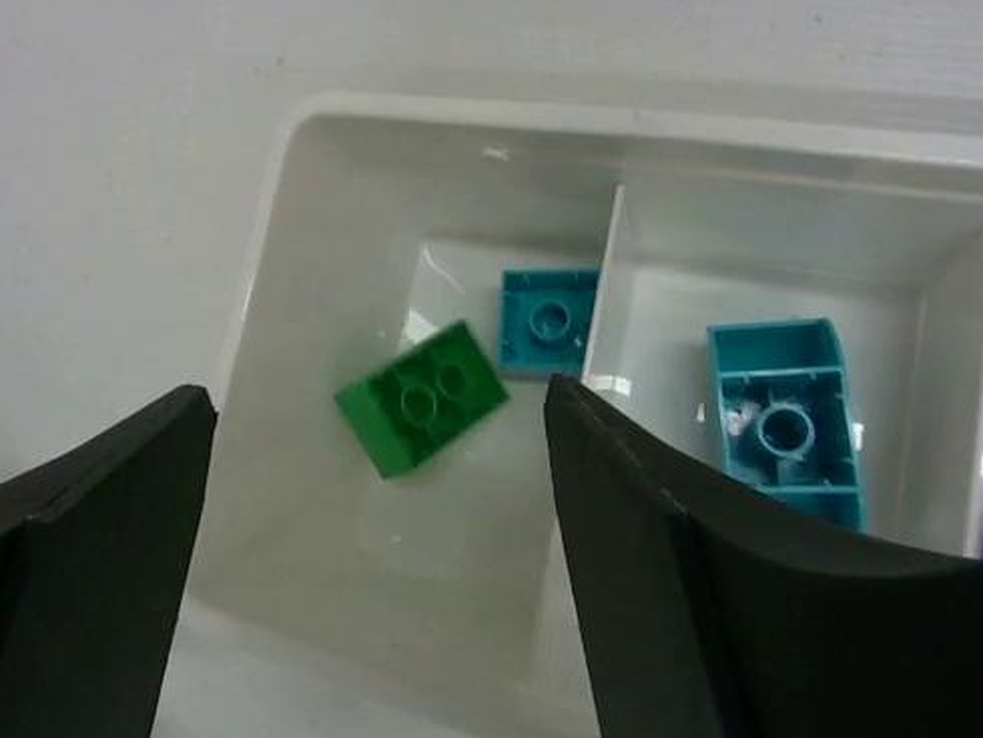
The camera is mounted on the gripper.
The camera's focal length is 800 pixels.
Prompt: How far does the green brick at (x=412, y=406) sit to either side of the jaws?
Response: Right: 0.8 cm

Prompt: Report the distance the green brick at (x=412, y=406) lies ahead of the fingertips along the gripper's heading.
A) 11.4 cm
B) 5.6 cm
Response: B)

